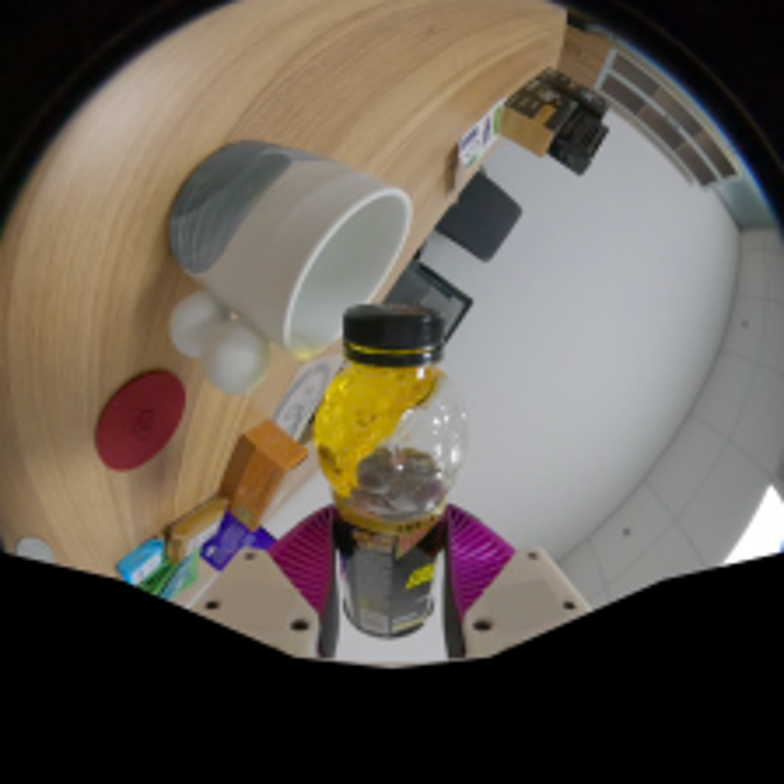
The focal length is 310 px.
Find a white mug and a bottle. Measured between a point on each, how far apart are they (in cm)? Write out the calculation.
White mug: pixel (278, 239), depth ≈ 8.5 cm
Bottle: pixel (390, 425), depth ≈ 9.4 cm
Offset in the image plane ≈ 7.0 cm
Depth offset = 9.4 - 8.5 = 0.9 cm
Total distance = √(offset in the image plane² + depth offset²) = √(7.0² + 0.9²) = 7.1 cm
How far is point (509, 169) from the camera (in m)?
1.317
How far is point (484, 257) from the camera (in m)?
1.272
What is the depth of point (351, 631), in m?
0.800
